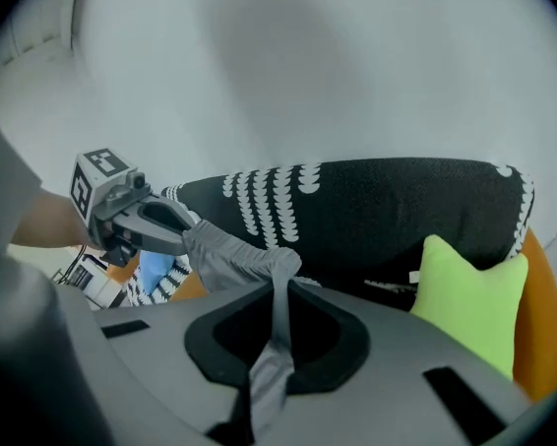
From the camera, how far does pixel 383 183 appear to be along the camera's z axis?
21.6 cm

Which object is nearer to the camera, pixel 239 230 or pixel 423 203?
pixel 423 203

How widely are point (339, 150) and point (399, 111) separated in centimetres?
13.1

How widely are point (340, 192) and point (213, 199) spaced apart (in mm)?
423

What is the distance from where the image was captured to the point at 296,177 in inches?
12.05

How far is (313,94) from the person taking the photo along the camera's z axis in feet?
0.666

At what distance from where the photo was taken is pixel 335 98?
0.638 feet

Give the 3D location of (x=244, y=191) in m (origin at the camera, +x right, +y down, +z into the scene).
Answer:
(-0.094, -0.086, 0.397)

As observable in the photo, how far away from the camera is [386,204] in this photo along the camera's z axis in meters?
0.224

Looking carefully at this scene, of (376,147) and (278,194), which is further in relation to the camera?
(278,194)

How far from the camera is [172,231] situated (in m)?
0.157

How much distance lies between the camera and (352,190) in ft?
0.815

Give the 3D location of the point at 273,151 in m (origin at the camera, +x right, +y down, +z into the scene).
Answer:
(-0.014, -0.172, 0.332)

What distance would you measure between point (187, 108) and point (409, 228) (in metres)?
0.637

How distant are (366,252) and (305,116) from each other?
0.995 ft

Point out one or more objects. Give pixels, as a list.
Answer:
- fabric (236, 256)

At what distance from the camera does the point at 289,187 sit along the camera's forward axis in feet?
1.038

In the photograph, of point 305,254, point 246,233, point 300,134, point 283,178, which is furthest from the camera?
point 246,233
